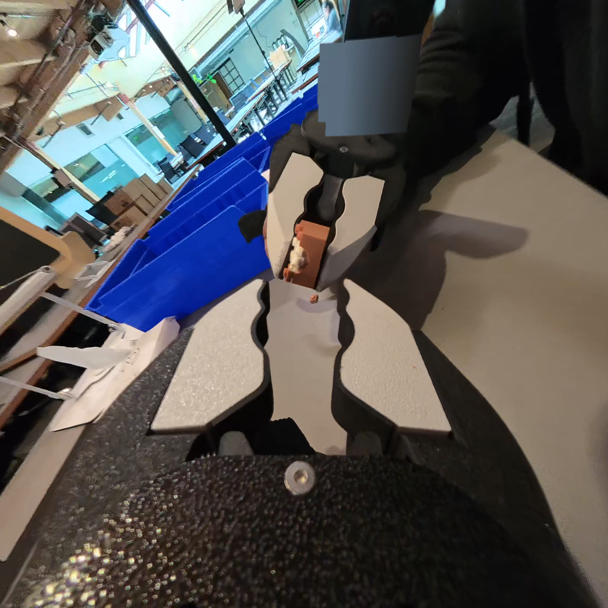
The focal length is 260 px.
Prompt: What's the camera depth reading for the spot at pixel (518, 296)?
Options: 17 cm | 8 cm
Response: 17 cm

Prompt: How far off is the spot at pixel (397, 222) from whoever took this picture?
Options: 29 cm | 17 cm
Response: 29 cm

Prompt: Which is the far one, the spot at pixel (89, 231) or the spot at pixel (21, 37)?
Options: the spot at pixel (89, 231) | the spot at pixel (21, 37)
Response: the spot at pixel (21, 37)

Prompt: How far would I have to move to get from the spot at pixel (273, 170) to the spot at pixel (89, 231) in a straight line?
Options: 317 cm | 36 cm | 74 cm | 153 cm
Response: 317 cm

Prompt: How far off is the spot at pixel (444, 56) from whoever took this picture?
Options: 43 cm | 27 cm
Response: 27 cm

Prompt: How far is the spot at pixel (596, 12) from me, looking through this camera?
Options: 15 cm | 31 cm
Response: 15 cm

